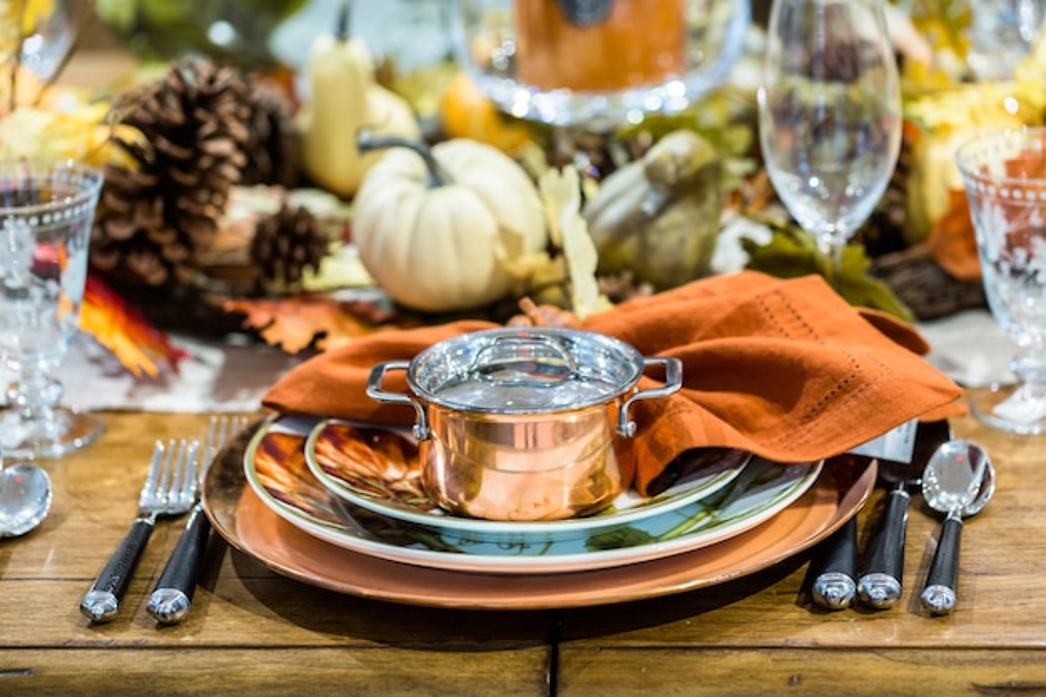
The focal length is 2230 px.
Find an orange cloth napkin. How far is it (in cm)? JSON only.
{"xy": [729, 371], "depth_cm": 118.7}
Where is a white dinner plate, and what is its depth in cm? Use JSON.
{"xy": [510, 557], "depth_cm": 104.6}
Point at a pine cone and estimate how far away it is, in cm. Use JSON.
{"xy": [171, 174], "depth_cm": 147.8}
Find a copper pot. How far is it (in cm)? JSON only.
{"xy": [522, 418], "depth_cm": 105.4}
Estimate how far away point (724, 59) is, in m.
1.782
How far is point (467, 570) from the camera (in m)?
1.057
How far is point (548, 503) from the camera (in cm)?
107.5
